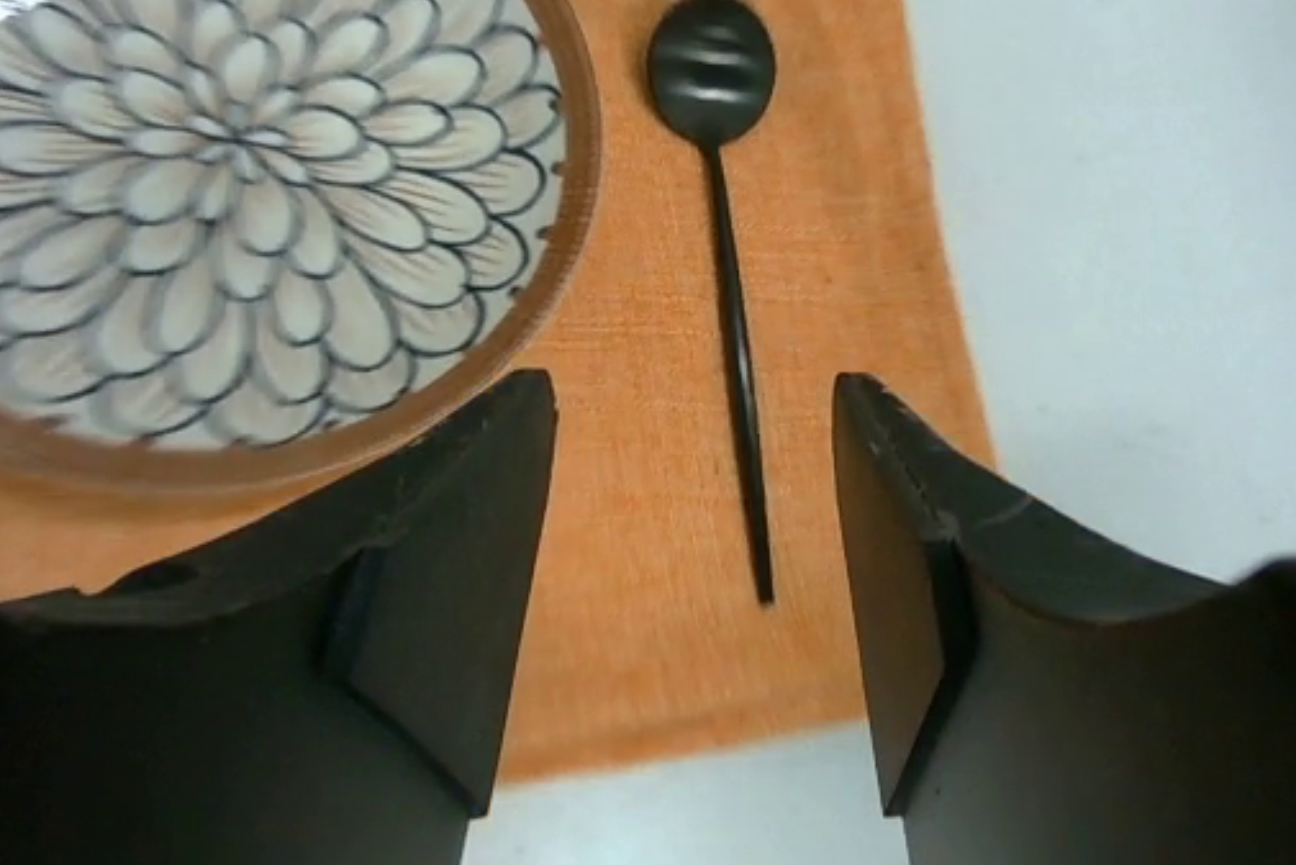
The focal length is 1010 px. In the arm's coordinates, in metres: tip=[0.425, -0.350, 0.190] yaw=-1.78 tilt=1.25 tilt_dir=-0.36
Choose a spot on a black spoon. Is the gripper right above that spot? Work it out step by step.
Black spoon: at (714, 70)
Where the gripper would land: (500, 507)
Gap right in the picture ≈ 0.060 m
Gap up in the picture ≈ 0.148 m
Picture right, in the arm's axes = (cos(yaw), sin(yaw)) = (cos(-1.78), sin(-1.78)) = (-0.208, -0.978)
Picture up, in the arm's axes = (-sin(yaw), cos(yaw)) = (0.978, -0.208)
Move = gap right · picture right + gap up · picture up = 0.060 · (-0.208, -0.978) + 0.148 · (0.978, -0.208) = (0.132, -0.089) m
Target = tip + move = (0.425, -0.350) + (0.132, -0.089) = (0.557, -0.439) m
Length of the move = √(0.132² + (-0.089)²) = 0.159 m
Lined up (within 0.02 m)? 0.159 ≥ 0.02, so no
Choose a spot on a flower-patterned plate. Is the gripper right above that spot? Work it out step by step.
Flower-patterned plate: at (257, 91)
Where the gripper would land: (500, 507)
Gap right in the picture ≈ -0.081 m
Gap up in the picture ≈ 0.116 m
Picture right, in the arm's axes = (cos(yaw), sin(yaw)) = (cos(-1.78), sin(-1.78)) = (-0.208, -0.978)
Picture up, in the arm's axes = (-sin(yaw), cos(yaw)) = (0.978, -0.208)
Move = gap right · picture right + gap up · picture up = -0.081 · (-0.208, -0.978) + 0.116 · (0.978, -0.208) = (0.130, 0.055) m
Target = tip + move = (0.425, -0.350) + (0.130, 0.055) = (0.555, -0.295) m
Length of the move = √(0.130² + 0.055²) = 0.141 m
Lined up (within 0.02 m)? 0.141 ≥ 0.02, so no
